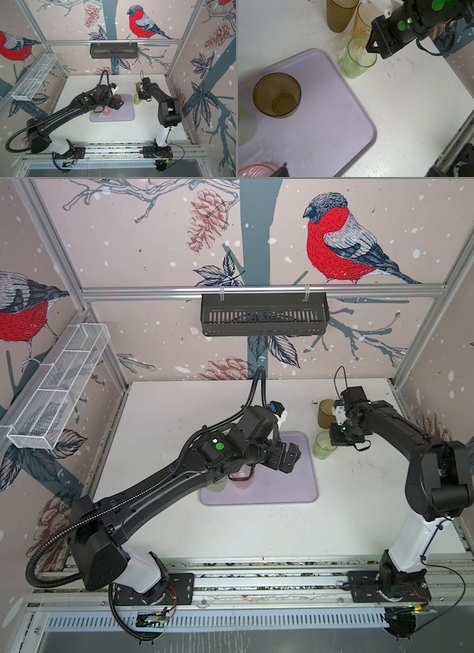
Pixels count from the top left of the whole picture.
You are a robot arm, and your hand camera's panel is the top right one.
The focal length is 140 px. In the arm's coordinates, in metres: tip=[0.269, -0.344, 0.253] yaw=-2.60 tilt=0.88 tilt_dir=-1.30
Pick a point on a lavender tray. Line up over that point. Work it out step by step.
Lavender tray: at (331, 126)
Going straight down, the gripper lands at: (321, 158)
Gap right in the image ~ 0.017 m
Gap up in the image ~ 0.063 m
Image right, in the arm's axes = (cos(yaw), sin(yaw)) = (cos(-2.60), sin(-2.60)) = (-0.857, -0.516)
Image up, in the arm's axes = (-sin(yaw), cos(yaw)) = (0.516, -0.857)
Move = gap right * image right + gap up * image up = 0.017 * (-0.857, -0.516) + 0.063 * (0.516, -0.857) = (0.018, -0.063) m
Goal = tip + move = (0.269, -0.344) + (0.018, -0.063) = (0.287, -0.407) m
Distance to move = sqrt(0.018**2 + (-0.063)**2) = 0.066 m
Lined up to begin with (within 0.02 m)? 0.066 >= 0.02, so no
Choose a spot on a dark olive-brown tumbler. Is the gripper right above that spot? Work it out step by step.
Dark olive-brown tumbler: at (276, 95)
Going straight down, the gripper lands at: (321, 158)
Gap right in the image ~ -0.105 m
Gap up in the image ~ 0.118 m
Image right, in the arm's axes = (cos(yaw), sin(yaw)) = (cos(-2.60), sin(-2.60)) = (-0.857, -0.516)
Image up, in the arm's axes = (-sin(yaw), cos(yaw)) = (0.516, -0.857)
Move = gap right * image right + gap up * image up = -0.105 * (-0.857, -0.516) + 0.118 * (0.516, -0.857) = (0.151, -0.047) m
Goal = tip + move = (0.269, -0.344) + (0.151, -0.047) = (0.420, -0.391) m
Distance to move = sqrt(0.151**2 + (-0.047)**2) = 0.158 m
Lined up (within 0.02 m)? 0.158 >= 0.02, so no
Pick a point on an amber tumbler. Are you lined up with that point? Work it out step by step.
Amber tumbler: at (359, 23)
Going straight down, the gripper lands at: (321, 158)
Gap right in the image ~ 0.059 m
Gap up in the image ~ 0.283 m
Image right, in the arm's axes = (cos(yaw), sin(yaw)) = (cos(-2.60), sin(-2.60)) = (-0.857, -0.516)
Image up, in the arm's axes = (-sin(yaw), cos(yaw)) = (0.516, -0.857)
Move = gap right * image right + gap up * image up = 0.059 * (-0.857, -0.516) + 0.283 * (0.516, -0.857) = (0.095, -0.273) m
Goal = tip + move = (0.269, -0.344) + (0.095, -0.273) = (0.364, -0.617) m
Distance to move = sqrt(0.095**2 + (-0.273)**2) = 0.289 m
Lined up (within 0.02 m)? 0.289 >= 0.02, so no
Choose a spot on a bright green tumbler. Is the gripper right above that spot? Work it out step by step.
Bright green tumbler: at (353, 67)
Going straight down, the gripper lands at: (321, 158)
Gap right in the image ~ 0.050 m
Gap up in the image ~ 0.180 m
Image right, in the arm's axes = (cos(yaw), sin(yaw)) = (cos(-2.60), sin(-2.60)) = (-0.857, -0.516)
Image up, in the arm's axes = (-sin(yaw), cos(yaw)) = (0.516, -0.857)
Move = gap right * image right + gap up * image up = 0.050 * (-0.857, -0.516) + 0.180 * (0.516, -0.857) = (0.050, -0.180) m
Goal = tip + move = (0.269, -0.344) + (0.050, -0.180) = (0.319, -0.524) m
Distance to move = sqrt(0.050**2 + (-0.180)**2) = 0.187 m
Lined up (within 0.02 m)? 0.187 >= 0.02, so no
